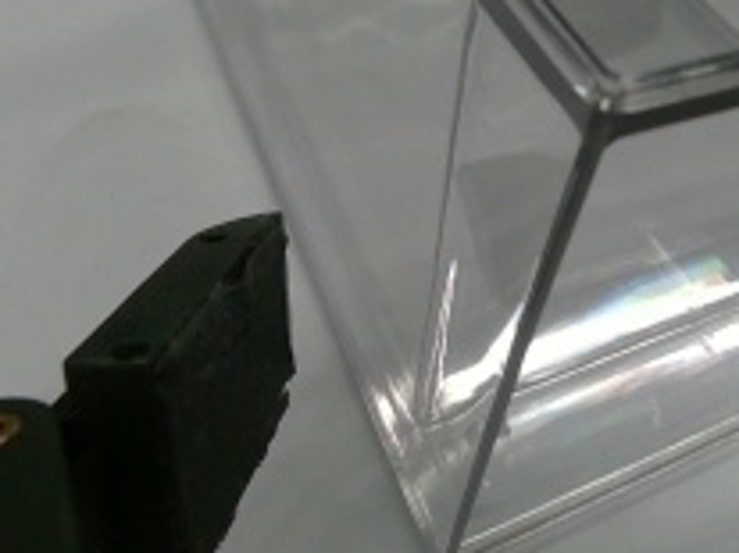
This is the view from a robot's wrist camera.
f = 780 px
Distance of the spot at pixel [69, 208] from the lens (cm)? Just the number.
18.6
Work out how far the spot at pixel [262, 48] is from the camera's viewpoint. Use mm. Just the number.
164
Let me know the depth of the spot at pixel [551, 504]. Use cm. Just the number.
14.9
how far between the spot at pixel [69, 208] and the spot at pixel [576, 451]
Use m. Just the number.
0.125
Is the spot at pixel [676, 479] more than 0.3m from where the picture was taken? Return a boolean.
false
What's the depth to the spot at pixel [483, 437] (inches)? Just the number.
3.6
